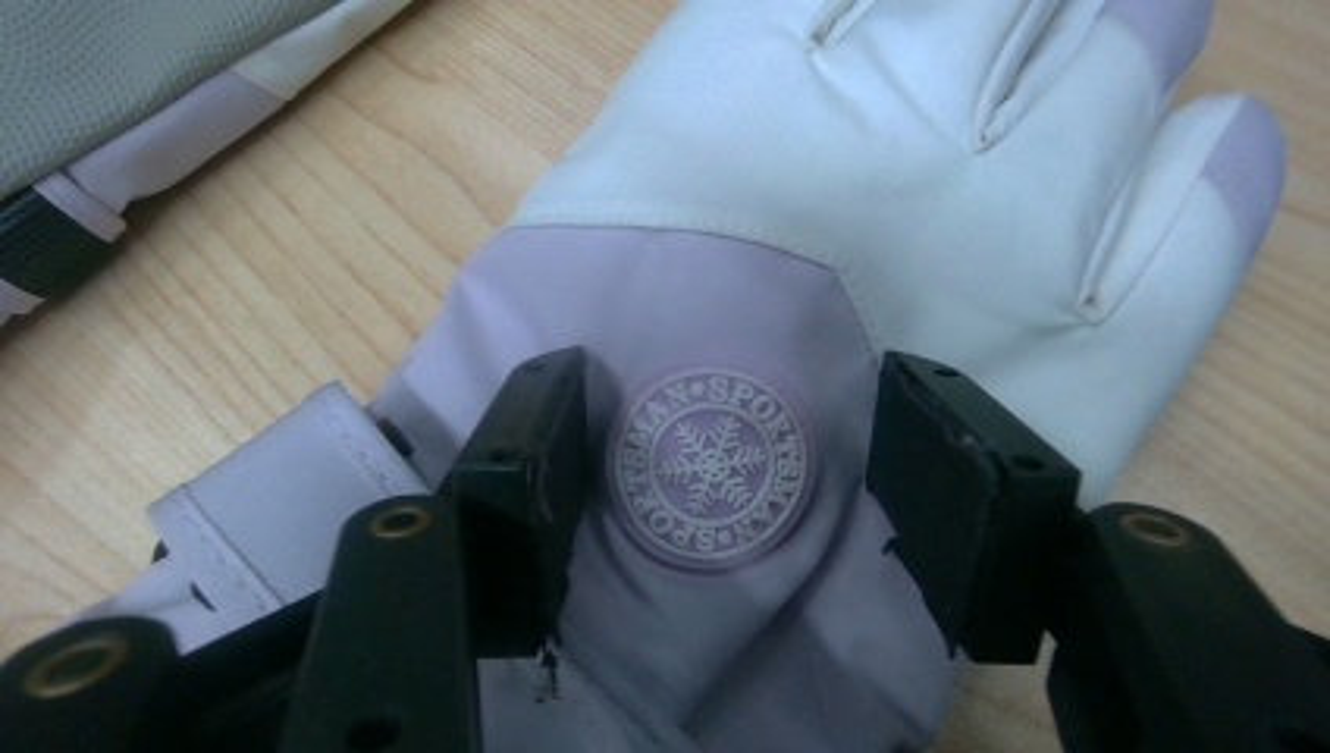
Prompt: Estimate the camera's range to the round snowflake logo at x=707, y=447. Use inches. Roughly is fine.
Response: 4 in.

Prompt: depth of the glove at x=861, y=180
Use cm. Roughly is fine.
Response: Somewhere near 12 cm.

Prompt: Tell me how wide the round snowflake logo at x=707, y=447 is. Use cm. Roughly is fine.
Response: Close to 3 cm.

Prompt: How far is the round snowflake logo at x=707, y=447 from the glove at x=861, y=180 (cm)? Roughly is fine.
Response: About 5 cm.

